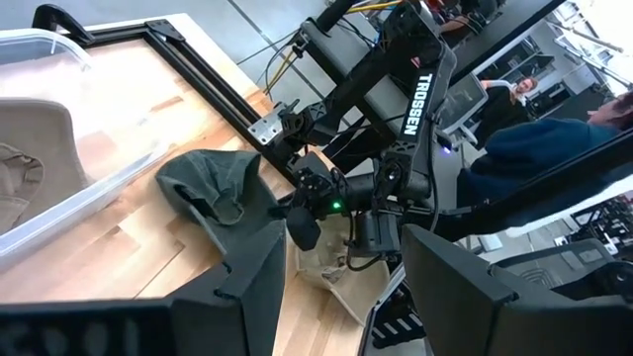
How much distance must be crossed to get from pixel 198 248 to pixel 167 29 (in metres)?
0.523

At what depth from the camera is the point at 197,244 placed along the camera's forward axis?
516mm

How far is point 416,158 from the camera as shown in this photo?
47.3 centimetres

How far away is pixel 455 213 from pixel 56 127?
0.678 meters

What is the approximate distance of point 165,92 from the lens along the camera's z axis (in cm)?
64.4

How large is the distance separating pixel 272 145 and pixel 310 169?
23.7 cm

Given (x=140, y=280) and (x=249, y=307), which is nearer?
(x=249, y=307)

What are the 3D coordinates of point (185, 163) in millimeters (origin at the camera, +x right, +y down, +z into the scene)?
(-228, -30, 543)

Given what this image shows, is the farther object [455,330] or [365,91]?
[365,91]

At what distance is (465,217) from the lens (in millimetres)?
650

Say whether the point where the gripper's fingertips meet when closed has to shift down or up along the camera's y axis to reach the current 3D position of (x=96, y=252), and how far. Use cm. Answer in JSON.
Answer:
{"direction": "down", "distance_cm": 7.5}

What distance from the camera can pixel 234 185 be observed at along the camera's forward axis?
1.898 ft

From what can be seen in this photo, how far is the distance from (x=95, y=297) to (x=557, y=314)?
18.89 inches

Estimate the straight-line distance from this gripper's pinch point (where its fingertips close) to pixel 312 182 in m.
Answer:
0.412

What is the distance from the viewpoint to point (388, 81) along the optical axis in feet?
3.722

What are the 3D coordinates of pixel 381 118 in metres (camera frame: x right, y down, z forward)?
(0.185, -0.189, 0.962)

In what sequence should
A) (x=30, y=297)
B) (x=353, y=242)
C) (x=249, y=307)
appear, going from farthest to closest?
(x=353, y=242) → (x=30, y=297) → (x=249, y=307)

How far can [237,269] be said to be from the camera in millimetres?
71

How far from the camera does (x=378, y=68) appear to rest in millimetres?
543

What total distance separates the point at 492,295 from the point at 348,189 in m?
0.454

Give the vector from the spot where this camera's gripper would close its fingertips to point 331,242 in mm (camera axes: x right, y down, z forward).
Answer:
(15, 108, 553)

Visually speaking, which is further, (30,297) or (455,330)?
(30,297)

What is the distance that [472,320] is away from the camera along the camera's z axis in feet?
0.218

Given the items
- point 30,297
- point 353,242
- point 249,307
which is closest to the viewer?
point 249,307

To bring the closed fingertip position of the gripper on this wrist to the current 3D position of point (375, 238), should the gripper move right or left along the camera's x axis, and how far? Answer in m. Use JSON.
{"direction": "right", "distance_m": 0.073}

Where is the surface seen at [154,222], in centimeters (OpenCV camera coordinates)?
(-25.3, 6.3, 49.0)
